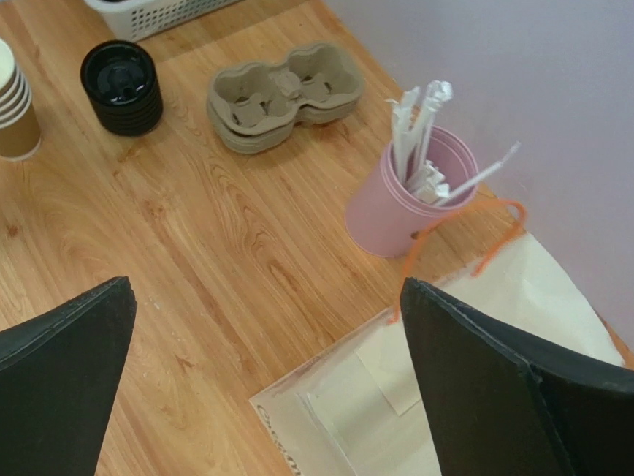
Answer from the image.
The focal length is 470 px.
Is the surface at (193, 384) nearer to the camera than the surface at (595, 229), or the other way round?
surface at (193, 384)

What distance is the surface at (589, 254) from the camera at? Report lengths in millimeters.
654

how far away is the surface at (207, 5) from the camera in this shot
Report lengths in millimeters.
697

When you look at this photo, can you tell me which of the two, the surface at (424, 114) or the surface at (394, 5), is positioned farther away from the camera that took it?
surface at (394, 5)

